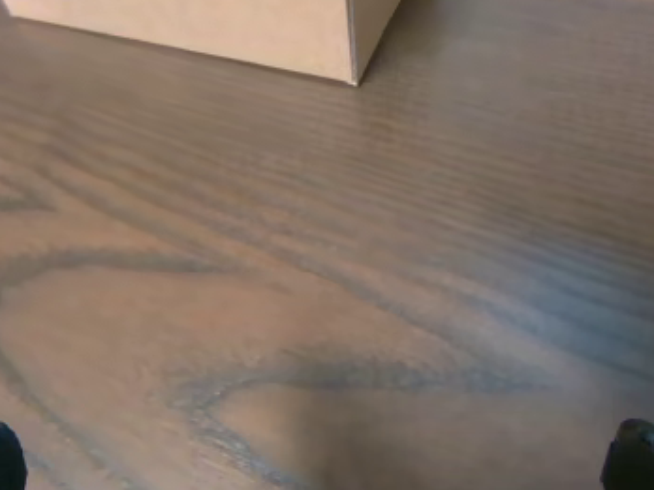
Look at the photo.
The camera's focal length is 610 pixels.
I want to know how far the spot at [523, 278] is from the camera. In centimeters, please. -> About 21 cm
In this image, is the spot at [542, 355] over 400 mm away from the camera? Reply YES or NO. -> NO
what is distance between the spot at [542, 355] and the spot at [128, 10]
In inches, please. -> About 9 in
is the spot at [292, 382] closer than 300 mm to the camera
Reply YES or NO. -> YES
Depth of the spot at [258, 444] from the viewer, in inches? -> About 7 in
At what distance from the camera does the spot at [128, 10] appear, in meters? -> About 0.27 m
